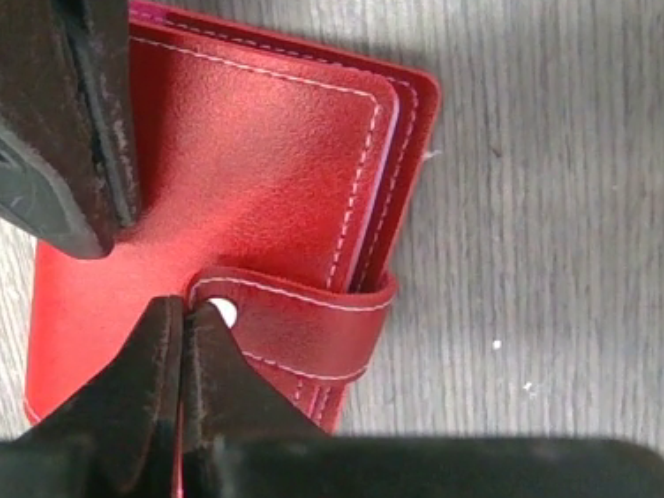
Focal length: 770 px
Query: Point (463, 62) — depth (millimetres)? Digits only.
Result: 151
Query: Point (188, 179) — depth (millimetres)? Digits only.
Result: 145
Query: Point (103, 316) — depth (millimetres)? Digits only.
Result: 164
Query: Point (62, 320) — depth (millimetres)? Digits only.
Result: 168
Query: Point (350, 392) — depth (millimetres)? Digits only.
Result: 185
